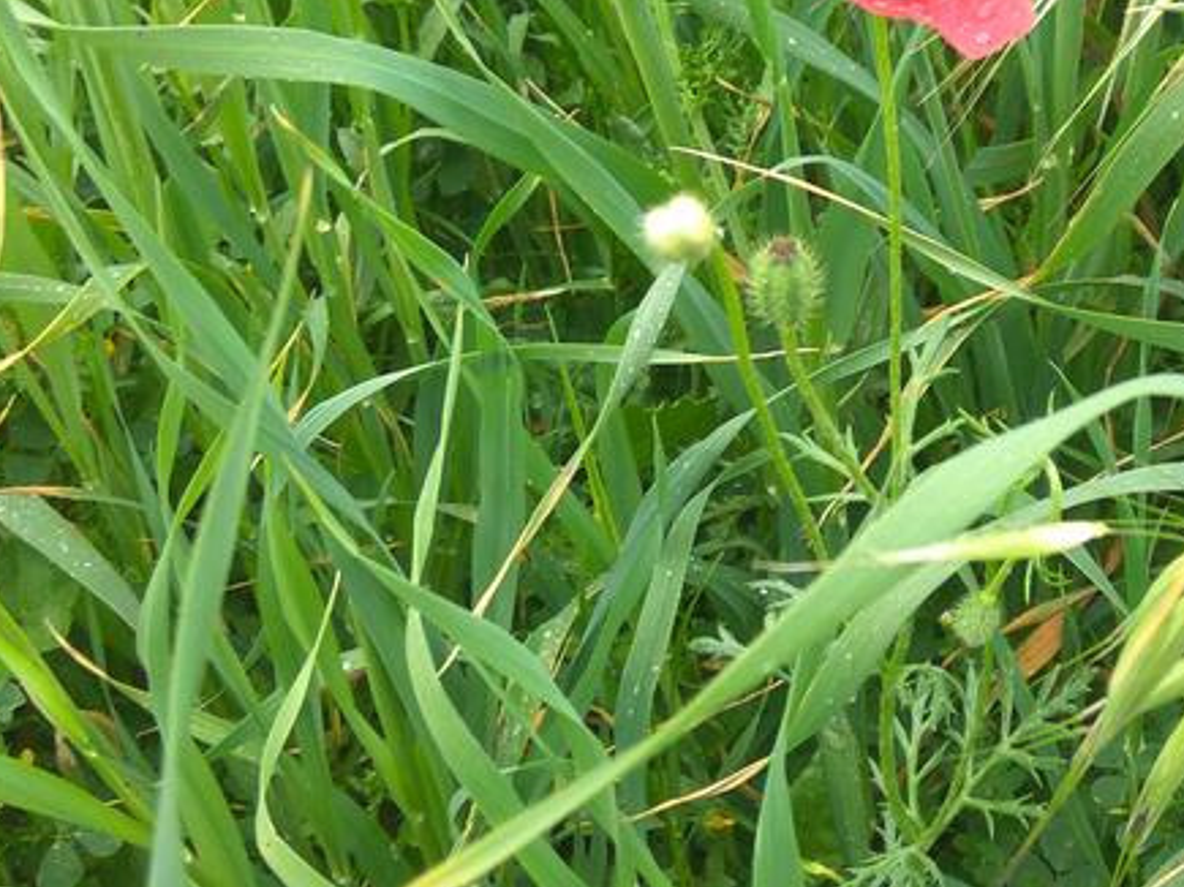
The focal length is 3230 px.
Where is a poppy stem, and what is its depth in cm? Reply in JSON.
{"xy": [894, 221], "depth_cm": 53.9}
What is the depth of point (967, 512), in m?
0.480
